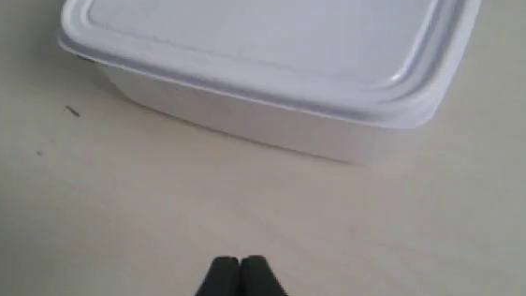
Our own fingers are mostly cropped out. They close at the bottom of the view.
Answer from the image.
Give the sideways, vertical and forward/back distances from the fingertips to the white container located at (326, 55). Right by 0.037m / up by 0.048m / forward by 0.091m.
